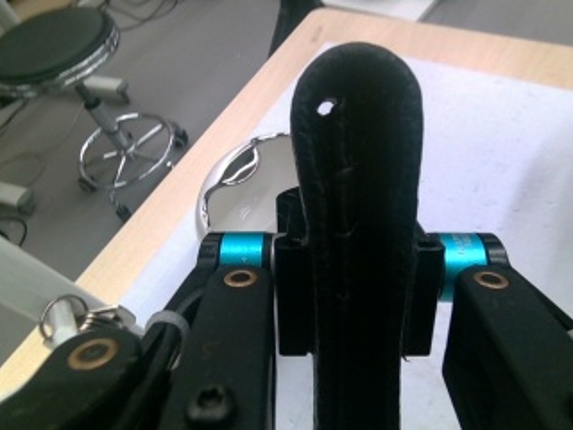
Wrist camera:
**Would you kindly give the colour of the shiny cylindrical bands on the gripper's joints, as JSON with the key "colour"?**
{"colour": "turquoise blue"}

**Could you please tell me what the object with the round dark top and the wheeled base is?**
It is a stool on casters.

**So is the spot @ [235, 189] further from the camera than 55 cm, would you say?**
No

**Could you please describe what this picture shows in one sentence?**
A black robotic gripper is seen close up over a wooden-edged table covered with white paper, with a shiny rounded object partly hidden behind it and a wheeled stool on the grey floor beyond.

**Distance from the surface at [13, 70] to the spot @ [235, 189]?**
The distance is about 88 cm.

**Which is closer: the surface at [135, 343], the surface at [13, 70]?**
I'd say the surface at [135, 343].

